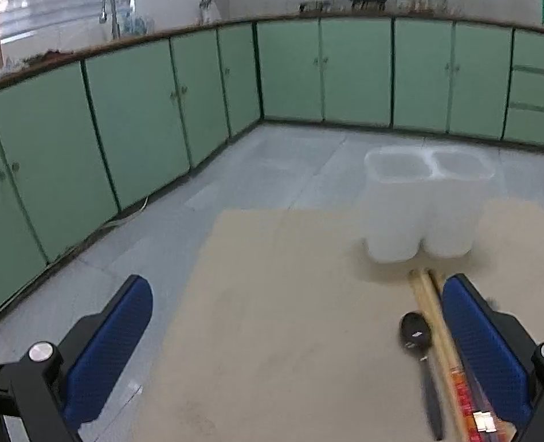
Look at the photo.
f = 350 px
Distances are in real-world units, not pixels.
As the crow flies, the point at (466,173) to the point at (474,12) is 2.34 metres.
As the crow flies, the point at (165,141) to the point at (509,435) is 1.70 metres.
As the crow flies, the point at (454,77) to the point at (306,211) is 1.78 metres.
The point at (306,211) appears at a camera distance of 0.54 metres.
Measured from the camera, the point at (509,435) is 0.20 metres away.
